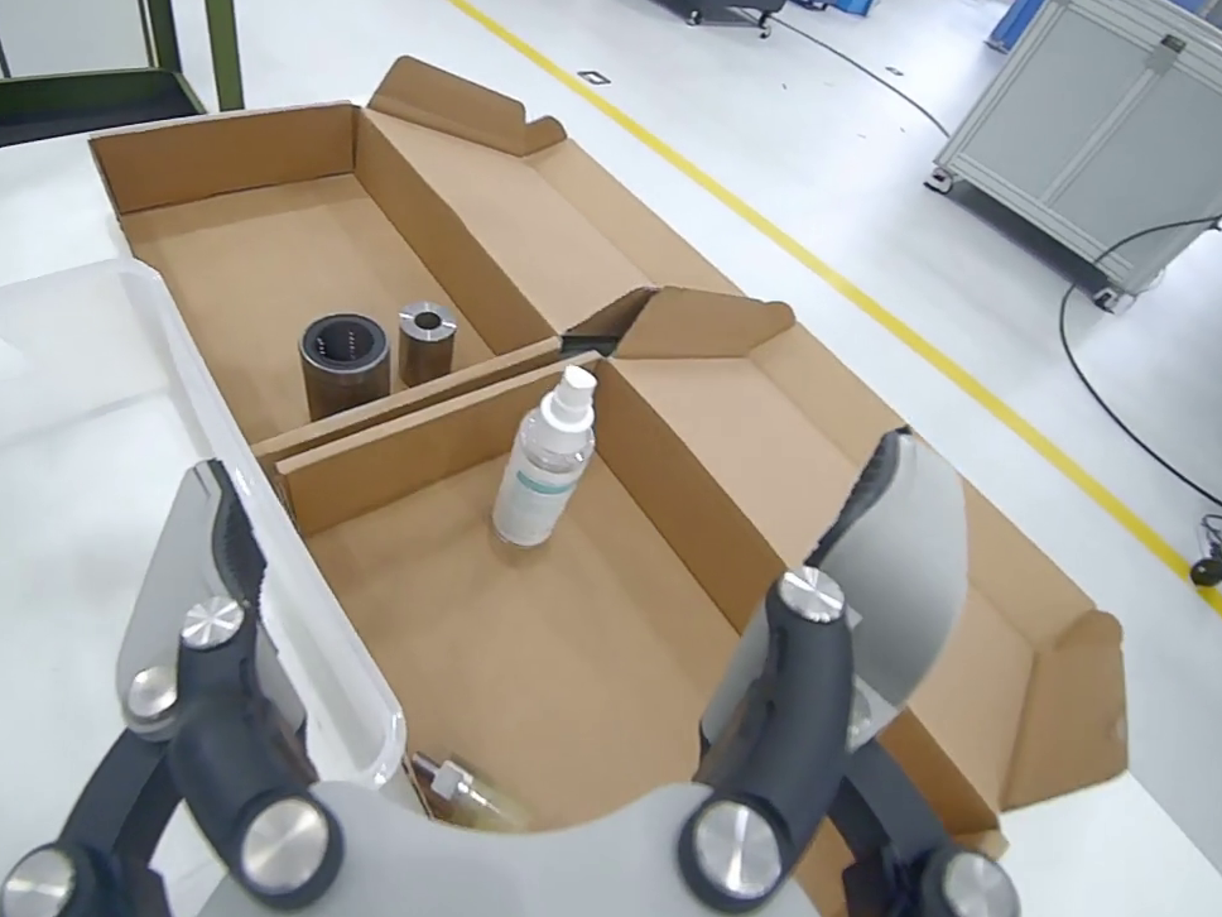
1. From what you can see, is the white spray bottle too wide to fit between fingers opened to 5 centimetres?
no
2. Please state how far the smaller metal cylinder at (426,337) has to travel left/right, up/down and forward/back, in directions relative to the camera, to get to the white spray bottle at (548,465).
8.0 centimetres to the right, then 7.9 centimetres down, then 9.0 centimetres back
